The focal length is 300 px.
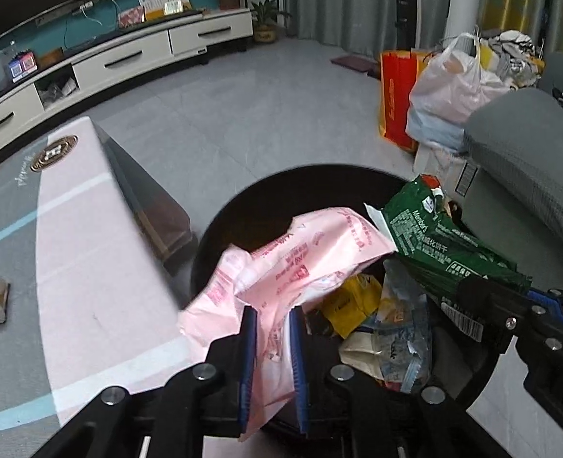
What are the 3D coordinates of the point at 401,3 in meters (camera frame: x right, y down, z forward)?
(0.678, -1.266, 1.211)

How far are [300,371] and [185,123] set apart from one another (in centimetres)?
138.2

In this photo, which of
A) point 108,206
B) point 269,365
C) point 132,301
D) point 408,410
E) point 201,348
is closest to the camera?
point 408,410

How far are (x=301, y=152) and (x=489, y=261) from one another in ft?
3.223

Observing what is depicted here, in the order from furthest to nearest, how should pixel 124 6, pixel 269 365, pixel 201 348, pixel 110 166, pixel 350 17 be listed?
1. pixel 350 17
2. pixel 124 6
3. pixel 110 166
4. pixel 201 348
5. pixel 269 365

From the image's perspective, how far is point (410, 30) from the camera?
1.338 metres

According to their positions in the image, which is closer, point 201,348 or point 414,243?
point 201,348

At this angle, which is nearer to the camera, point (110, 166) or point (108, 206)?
point (108, 206)

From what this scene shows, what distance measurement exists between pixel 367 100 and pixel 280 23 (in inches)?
64.48

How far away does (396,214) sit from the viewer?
204 mm

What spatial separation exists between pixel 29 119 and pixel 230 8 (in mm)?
1676

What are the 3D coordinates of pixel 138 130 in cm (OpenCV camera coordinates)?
(-68.2, -48.2, 126.7)

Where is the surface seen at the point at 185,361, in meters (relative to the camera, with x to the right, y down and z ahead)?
(-0.054, 0.074, 0.150)

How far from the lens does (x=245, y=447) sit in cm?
11.9

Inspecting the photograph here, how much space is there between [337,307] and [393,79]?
3.248ft

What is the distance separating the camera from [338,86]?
1.543m

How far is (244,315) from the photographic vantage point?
0.110m

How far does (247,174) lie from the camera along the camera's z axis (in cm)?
99.9

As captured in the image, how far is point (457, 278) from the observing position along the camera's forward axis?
0.513 ft

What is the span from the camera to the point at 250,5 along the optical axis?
2.036 metres

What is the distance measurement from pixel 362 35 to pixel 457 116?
5.924 feet

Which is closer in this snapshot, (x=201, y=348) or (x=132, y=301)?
(x=201, y=348)

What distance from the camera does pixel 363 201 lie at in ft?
0.837
